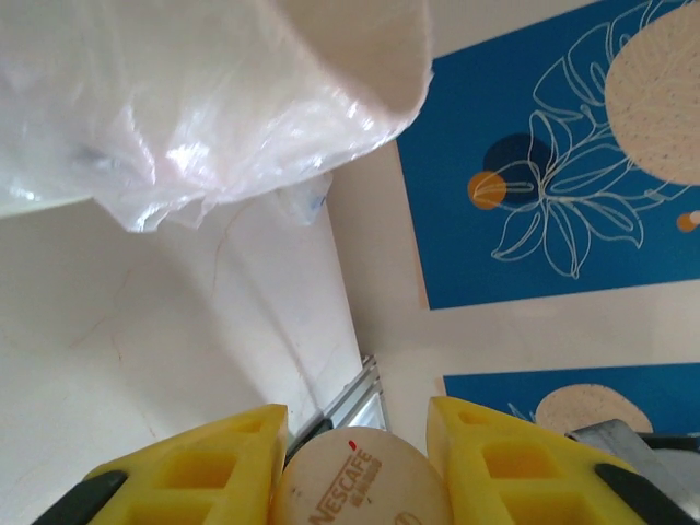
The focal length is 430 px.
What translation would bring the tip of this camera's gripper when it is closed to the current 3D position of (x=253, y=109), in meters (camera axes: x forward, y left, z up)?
(0.011, 0.025, 0.072)

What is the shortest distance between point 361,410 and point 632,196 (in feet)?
1.786

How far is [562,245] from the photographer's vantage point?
26.43 inches

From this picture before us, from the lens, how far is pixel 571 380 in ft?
2.301

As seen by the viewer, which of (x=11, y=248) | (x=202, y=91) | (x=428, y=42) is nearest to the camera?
(x=202, y=91)

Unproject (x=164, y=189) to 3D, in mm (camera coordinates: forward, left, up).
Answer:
(150, 65, 25)

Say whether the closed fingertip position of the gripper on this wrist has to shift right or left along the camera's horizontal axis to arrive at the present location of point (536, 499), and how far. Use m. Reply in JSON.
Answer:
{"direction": "right", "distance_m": 0.024}

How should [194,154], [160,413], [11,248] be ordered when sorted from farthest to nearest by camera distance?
[160,413] > [11,248] > [194,154]

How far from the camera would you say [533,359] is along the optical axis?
28.28 inches

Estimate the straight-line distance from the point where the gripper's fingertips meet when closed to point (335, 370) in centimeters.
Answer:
61.0

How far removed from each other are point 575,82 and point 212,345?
61.8 centimetres

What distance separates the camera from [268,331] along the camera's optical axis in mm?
551

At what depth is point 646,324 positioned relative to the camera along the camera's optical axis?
645 mm

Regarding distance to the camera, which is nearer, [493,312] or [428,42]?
[428,42]

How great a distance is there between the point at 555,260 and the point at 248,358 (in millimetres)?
490

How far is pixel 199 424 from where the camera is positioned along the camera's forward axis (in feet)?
1.401

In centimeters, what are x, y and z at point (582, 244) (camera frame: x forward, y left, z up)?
(66.0, -35.8, 2.7)

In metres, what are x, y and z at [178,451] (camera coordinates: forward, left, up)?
(0.069, 0.028, -0.031)

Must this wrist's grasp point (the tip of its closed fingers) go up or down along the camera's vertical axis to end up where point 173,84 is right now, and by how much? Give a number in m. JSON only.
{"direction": "up", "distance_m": 0.073}

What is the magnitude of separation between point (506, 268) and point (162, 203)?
0.631 metres

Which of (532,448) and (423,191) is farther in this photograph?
(423,191)

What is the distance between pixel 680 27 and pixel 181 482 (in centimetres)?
77.0

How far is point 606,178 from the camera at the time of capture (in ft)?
2.076

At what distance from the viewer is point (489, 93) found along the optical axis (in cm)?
67.5

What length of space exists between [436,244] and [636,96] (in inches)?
14.02

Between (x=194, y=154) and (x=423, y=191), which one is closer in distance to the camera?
(x=194, y=154)

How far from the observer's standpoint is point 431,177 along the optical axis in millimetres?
731
